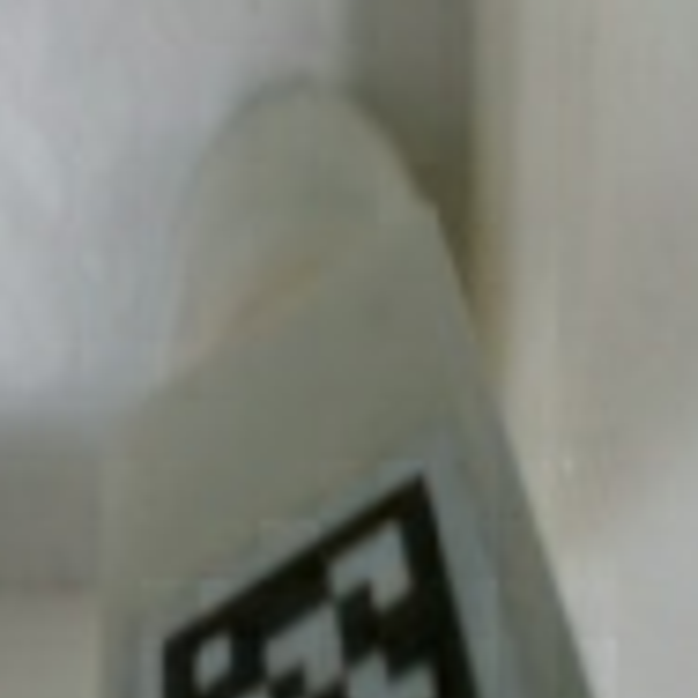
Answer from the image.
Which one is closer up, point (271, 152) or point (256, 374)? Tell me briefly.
Between point (256, 374) and point (271, 152), the nearer to the camera turns out to be point (256, 374).

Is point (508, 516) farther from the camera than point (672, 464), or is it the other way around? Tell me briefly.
Of point (508, 516) and point (672, 464), the camera is farther from point (672, 464).

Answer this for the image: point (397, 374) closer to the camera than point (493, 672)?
No.

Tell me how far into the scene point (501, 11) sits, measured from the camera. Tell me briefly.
In this image, the depth of point (501, 11) is roughly 12 cm.

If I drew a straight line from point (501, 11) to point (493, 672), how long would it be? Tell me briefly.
A string stretched from point (501, 11) to point (493, 672) would measure 6 cm.

